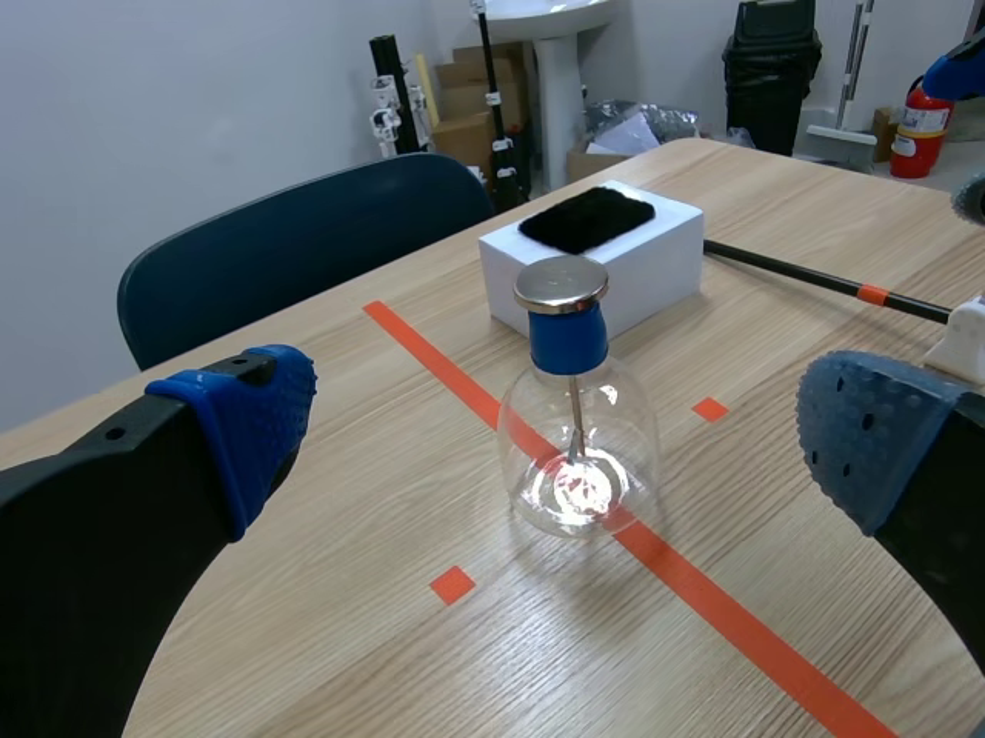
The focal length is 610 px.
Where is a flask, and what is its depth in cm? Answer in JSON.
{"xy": [579, 454], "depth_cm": 31.6}
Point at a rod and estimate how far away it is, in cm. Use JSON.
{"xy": [867, 292], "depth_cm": 46.5}
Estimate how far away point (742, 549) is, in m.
0.34
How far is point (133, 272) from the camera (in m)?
0.59
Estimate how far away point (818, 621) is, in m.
0.30
